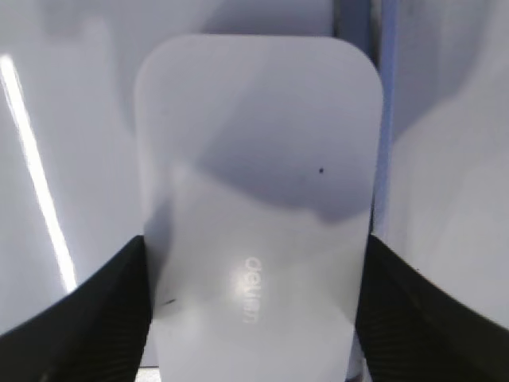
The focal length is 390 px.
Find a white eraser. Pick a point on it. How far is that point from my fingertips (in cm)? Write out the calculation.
Where the fingertips would meet: pixel (252, 258), depth ~ 12.1 cm
White eraser: pixel (254, 159), depth ~ 9.9 cm
Forward = object depth - fingertip depth = 9.9 - 12.1 = -2.2 cm
Right of the fingertips ~ 0.1 cm
Down from the fingertips ~ -3.0 cm
Total distance = sqrt(forward**2 + right**2 + down**2) = sqrt((-2.2)**2 + 0.1**2 + (-3.0)**2) = 3.7 cm
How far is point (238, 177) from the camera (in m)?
0.100
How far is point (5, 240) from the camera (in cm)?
15.5
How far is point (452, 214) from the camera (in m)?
0.149
